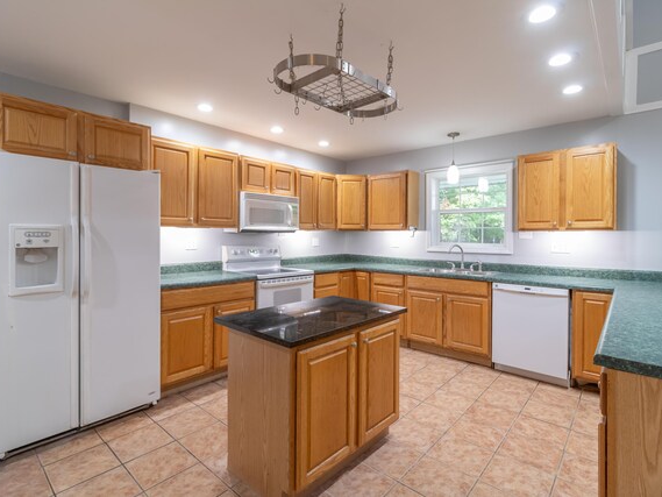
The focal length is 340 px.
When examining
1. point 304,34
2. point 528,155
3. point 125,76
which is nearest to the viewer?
point 304,34

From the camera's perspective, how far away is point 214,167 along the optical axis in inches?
137

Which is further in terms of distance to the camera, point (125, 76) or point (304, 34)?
point (125, 76)

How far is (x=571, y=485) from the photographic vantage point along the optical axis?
1883mm

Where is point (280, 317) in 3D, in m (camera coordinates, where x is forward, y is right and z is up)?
(1.94, -0.28, -0.39)

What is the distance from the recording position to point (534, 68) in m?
2.45

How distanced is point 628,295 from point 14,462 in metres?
4.06

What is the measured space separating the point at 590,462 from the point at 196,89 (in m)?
3.76

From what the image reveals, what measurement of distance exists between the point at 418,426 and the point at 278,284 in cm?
187

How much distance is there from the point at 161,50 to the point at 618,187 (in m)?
4.03

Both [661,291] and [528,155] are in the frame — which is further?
[528,155]

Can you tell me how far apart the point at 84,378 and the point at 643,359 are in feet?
9.62

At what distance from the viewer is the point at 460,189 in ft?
14.9

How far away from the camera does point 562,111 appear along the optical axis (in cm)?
328

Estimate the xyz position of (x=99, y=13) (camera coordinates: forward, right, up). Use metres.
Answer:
(1.84, -1.26, 1.28)

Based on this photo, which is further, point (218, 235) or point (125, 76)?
point (218, 235)

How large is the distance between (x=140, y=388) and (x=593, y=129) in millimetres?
4683

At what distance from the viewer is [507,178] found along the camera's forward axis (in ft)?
13.3

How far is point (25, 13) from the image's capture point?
1.84m

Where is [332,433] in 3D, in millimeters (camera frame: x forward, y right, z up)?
(1780, 4, -956)

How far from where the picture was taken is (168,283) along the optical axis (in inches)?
112

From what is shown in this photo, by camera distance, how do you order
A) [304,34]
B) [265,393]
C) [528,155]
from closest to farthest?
[265,393]
[304,34]
[528,155]

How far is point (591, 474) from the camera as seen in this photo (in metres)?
1.97
